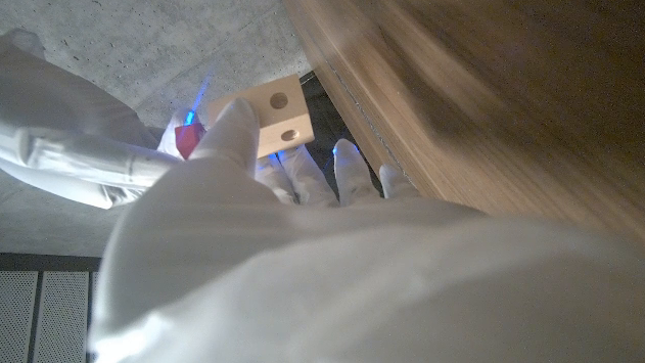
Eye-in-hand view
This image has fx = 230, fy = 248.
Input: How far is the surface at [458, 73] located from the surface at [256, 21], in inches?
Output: around 29.9 inches
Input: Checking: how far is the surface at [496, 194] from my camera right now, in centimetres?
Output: around 15.8 centimetres
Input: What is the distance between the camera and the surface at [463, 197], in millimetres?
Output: around 205 millimetres
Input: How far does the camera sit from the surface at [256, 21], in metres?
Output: around 0.716 metres
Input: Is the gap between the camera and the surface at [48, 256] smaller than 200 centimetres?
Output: yes
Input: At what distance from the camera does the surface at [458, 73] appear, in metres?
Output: around 0.137 metres
